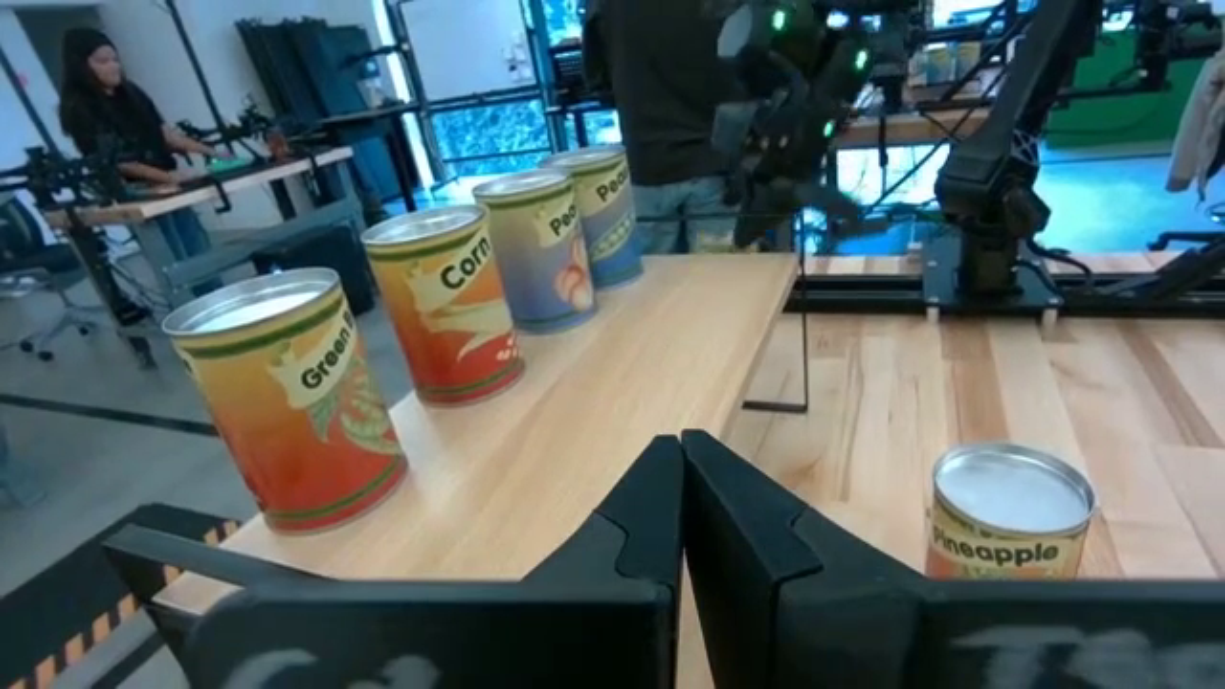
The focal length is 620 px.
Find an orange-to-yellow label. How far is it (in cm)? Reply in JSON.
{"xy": [971, 552], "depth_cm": 29.4}
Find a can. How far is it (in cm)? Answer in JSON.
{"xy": [265, 341], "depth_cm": 23.3}
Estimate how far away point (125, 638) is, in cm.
156.7
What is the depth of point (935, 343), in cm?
62.2
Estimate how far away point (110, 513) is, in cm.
208.3
